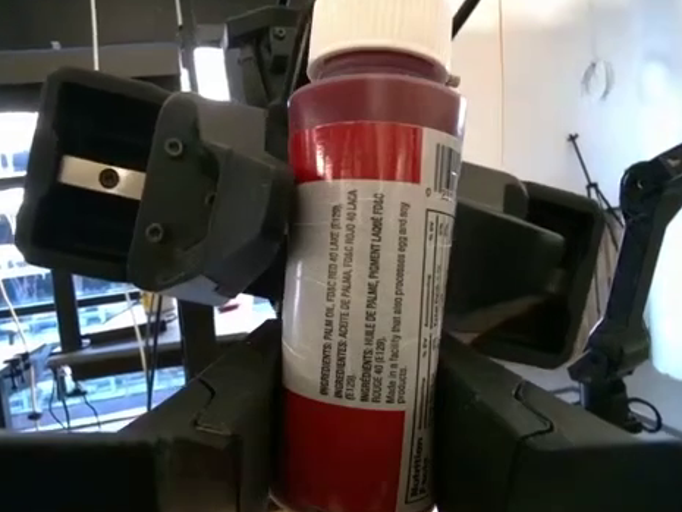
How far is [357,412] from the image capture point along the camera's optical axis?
0.078 metres

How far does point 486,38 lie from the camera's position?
10.560 ft

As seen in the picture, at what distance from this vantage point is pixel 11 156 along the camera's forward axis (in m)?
2.867

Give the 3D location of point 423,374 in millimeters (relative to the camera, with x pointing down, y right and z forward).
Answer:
(20, 14, 81)

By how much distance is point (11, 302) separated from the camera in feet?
9.014

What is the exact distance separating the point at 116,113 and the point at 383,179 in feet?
0.358

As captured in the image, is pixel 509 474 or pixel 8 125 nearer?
pixel 509 474

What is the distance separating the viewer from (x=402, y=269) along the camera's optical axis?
79mm

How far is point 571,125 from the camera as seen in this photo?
3.351m

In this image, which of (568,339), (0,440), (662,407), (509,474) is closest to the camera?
(0,440)

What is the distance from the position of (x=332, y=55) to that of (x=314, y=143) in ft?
0.052

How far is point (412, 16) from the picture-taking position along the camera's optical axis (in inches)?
3.16

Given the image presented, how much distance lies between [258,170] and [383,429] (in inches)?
1.95

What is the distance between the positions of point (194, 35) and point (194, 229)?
355.3 centimetres

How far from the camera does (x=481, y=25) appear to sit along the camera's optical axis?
10.491ft

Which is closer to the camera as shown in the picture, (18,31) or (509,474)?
(509,474)

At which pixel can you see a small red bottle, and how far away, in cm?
(365, 267), 7.8 cm

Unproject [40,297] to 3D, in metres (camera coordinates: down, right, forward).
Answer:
(0.270, -1.976, 2.936)
